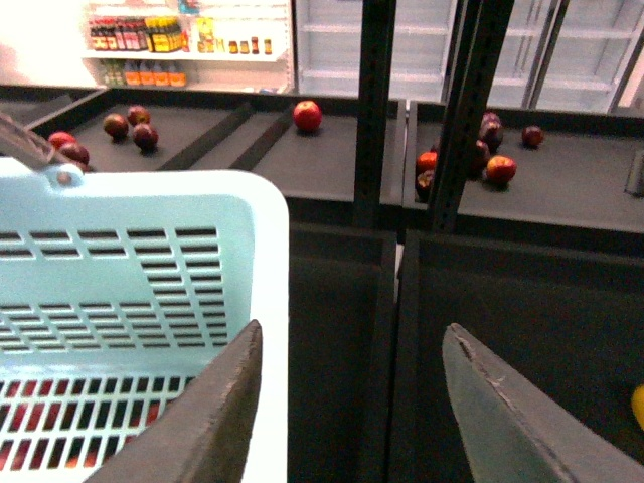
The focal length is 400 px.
Has the basket located at column 152, row 206 got more than 5 in of space between it and the camera?
yes
Distance between pixel column 376, row 285 and pixel column 365, row 395 please
(Unit: inches) Roughly is fine.
9 in
Which one is less deep in the scene, pixel column 376, row 285 or pixel column 256, row 215?
pixel column 256, row 215
